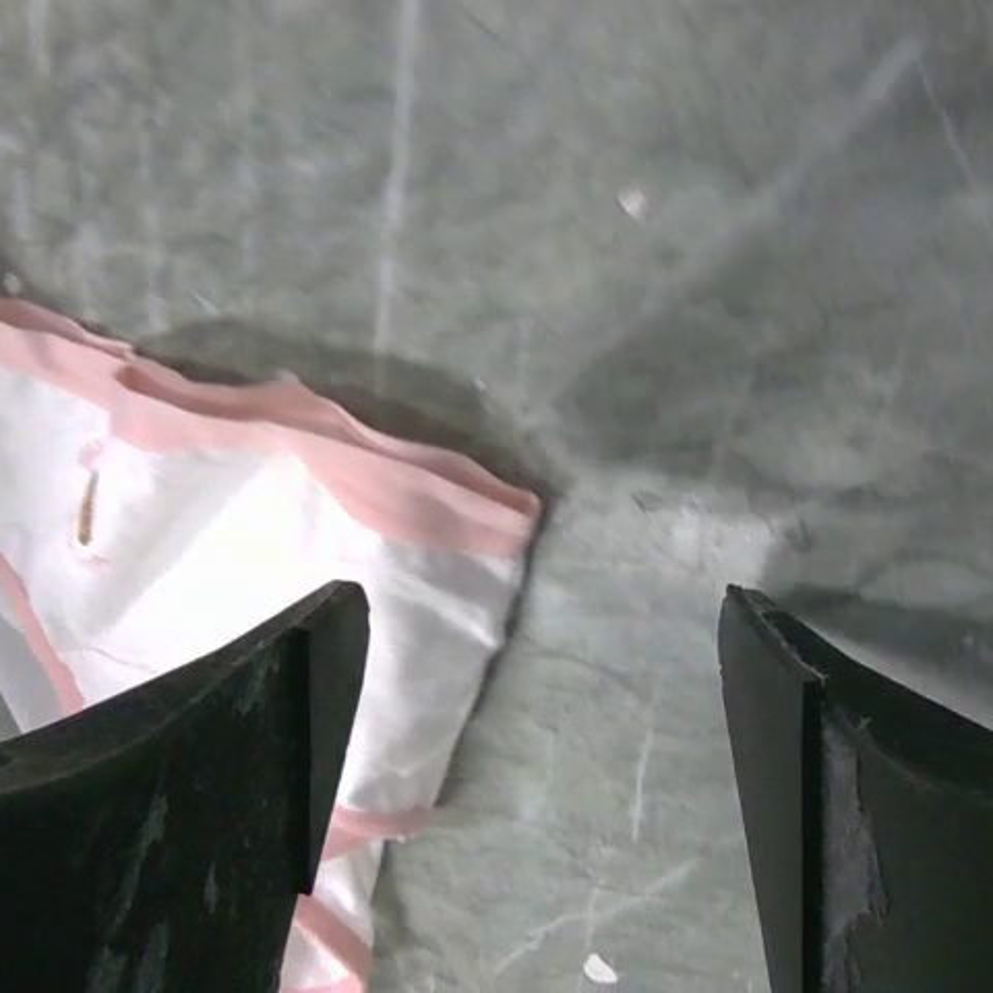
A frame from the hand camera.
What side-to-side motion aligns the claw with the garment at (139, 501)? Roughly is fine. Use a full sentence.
The horizontal offset in the image from the tool tip to the garment at (139, 501) is 109 mm to the left.

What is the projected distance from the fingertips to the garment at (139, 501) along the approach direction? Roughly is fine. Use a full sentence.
The along-axis distance from the fingertips to the garment at (139, 501) works out to 66 mm.

